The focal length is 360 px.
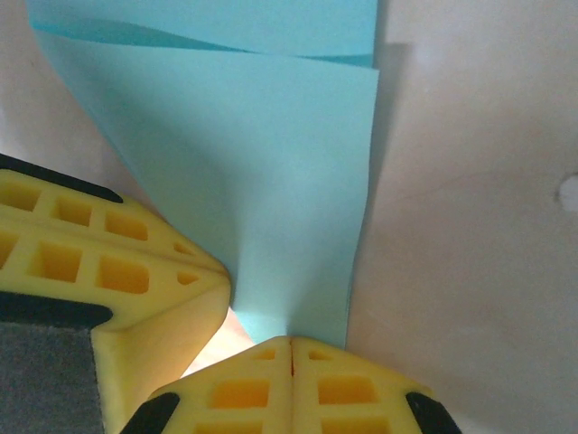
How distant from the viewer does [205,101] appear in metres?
0.077

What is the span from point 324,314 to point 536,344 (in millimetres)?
41

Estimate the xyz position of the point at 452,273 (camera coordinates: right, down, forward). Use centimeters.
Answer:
(3.0, 1.0, 6.5)

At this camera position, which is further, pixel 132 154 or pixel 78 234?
pixel 132 154

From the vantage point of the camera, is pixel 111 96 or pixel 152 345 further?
pixel 111 96

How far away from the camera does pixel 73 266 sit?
7.1 cm

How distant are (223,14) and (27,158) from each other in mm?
99

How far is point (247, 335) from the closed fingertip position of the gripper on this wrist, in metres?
0.015

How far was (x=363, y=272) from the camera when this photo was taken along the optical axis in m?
0.074

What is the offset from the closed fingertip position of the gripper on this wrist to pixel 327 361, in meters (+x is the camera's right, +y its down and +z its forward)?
(0.008, -0.005, -0.017)

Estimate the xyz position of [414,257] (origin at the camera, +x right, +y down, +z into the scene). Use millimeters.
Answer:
(24, 7, 68)

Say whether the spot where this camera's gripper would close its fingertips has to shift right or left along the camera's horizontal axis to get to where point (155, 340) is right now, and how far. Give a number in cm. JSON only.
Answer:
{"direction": "left", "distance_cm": 2.7}

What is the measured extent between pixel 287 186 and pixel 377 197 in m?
0.019

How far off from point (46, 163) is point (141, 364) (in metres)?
0.088

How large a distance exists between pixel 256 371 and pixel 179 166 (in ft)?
0.169

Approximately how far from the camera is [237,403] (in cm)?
7.2

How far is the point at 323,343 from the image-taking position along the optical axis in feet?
0.280

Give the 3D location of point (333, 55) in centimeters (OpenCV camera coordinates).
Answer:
(0.8, -2.8, 6.1)

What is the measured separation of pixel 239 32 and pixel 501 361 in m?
0.080

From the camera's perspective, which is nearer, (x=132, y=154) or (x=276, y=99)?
(x=276, y=99)

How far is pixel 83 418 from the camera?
6.5 centimetres

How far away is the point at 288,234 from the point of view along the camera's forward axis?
0.080 meters

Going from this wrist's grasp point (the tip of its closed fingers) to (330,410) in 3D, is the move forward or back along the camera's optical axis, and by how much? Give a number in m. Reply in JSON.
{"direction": "back", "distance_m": 0.034}

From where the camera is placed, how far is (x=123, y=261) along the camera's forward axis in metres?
0.075

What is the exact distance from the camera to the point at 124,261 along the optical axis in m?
0.076
